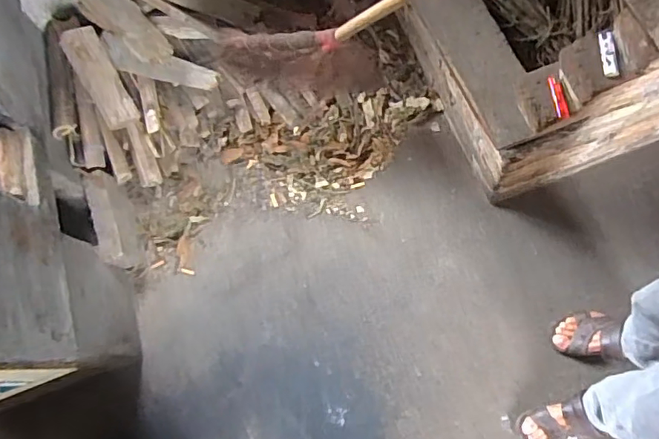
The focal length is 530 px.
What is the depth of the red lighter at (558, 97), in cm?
96.7
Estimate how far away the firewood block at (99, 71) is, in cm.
130.3
